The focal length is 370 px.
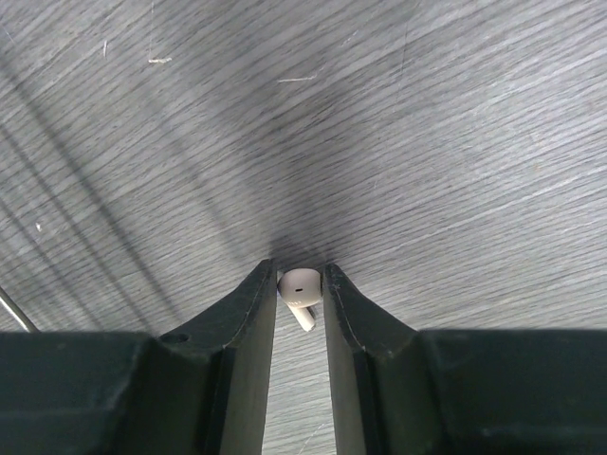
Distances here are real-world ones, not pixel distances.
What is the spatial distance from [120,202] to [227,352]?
0.371 ft

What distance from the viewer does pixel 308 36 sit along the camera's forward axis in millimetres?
115

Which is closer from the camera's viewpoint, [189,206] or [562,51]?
[562,51]

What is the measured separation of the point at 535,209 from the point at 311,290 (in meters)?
0.085

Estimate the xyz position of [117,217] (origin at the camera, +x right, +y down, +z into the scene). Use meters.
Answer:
(-0.078, -0.004, 0.153)

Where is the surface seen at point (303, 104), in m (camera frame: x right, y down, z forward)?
(0.000, -0.041, 0.124)

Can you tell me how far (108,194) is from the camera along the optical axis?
0.488 ft

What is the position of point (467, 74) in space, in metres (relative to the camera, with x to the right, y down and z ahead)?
(0.050, -0.047, 0.113)

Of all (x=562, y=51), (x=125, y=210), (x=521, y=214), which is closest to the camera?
(x=562, y=51)

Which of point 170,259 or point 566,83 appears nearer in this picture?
point 566,83

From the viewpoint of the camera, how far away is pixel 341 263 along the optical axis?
5.82 inches

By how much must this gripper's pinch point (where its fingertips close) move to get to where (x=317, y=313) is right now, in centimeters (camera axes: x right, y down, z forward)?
(0.8, 1.9, 1.1)

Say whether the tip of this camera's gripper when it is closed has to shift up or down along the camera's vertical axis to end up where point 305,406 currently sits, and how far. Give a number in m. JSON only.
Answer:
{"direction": "down", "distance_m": 0.072}

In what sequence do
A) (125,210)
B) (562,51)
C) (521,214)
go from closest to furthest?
(562,51) → (521,214) → (125,210)

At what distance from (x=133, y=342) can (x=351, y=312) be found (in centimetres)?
6.5

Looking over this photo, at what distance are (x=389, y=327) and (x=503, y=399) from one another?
5.2 cm

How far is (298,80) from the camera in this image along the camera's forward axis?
4.76 inches

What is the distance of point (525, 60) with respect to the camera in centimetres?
11.0

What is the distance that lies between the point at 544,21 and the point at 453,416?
12.0cm

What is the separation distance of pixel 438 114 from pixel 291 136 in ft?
0.161

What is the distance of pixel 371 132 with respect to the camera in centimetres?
12.5

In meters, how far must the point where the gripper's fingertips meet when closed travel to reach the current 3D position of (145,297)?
0.074

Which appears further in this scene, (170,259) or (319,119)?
(170,259)

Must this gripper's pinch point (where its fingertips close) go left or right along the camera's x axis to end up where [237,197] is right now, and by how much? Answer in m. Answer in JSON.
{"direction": "left", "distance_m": 0.023}

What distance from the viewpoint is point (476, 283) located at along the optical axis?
144mm

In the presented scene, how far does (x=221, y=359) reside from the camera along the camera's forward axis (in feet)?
0.165

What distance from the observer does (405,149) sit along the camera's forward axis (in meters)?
0.126
